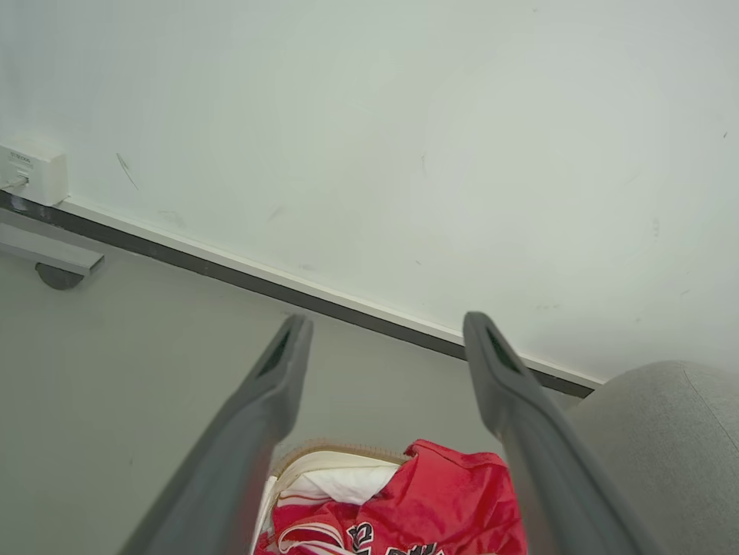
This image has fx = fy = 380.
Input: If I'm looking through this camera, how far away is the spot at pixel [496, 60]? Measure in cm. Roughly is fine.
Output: 54 centimetres
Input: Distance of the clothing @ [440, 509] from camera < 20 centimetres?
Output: nope
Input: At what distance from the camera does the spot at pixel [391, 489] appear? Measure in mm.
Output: 431 millimetres
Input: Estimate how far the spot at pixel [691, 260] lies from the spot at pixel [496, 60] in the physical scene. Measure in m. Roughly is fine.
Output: 0.53 metres
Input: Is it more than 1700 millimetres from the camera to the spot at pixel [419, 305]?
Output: nope
